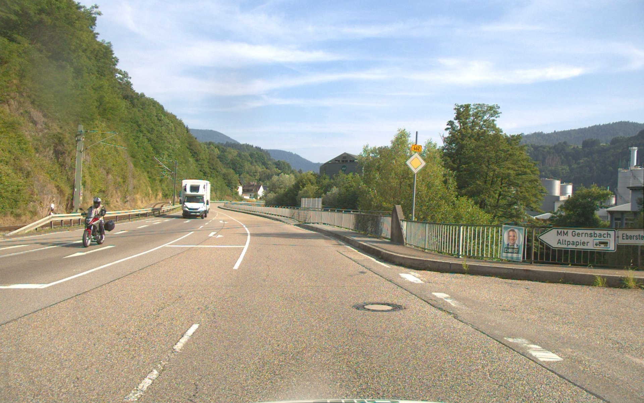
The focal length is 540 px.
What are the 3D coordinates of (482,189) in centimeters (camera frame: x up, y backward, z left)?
(115, -7974, -2289)

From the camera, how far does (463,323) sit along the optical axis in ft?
24.1

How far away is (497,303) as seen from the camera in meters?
9.07

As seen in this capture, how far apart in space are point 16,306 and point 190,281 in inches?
143

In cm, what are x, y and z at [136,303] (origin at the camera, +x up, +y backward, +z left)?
(-162, -876, 310)

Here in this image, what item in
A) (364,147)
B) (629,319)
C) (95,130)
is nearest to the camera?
(629,319)

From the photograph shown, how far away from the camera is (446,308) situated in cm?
866

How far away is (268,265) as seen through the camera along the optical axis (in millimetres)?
14616

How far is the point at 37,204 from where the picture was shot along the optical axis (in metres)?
41.7

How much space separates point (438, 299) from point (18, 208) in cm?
3700

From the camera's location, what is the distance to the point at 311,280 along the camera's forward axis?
11.6m

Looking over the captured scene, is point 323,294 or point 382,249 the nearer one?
point 323,294

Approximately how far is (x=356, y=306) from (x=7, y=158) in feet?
132

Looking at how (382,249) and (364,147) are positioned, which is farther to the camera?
(364,147)

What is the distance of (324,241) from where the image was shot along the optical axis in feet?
83.6

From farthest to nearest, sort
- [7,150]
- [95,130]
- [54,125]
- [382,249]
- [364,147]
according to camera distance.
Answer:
1. [95,130]
2. [54,125]
3. [7,150]
4. [364,147]
5. [382,249]

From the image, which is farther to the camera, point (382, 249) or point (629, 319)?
point (382, 249)

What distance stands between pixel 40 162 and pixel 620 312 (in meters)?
47.9

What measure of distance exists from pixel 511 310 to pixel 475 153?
73.9 m

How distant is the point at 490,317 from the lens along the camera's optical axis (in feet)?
25.6

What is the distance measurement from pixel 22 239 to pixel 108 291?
17027 millimetres

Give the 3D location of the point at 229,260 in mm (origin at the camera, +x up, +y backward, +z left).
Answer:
(-1753, -16117, 2914)

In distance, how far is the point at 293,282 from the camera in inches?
443
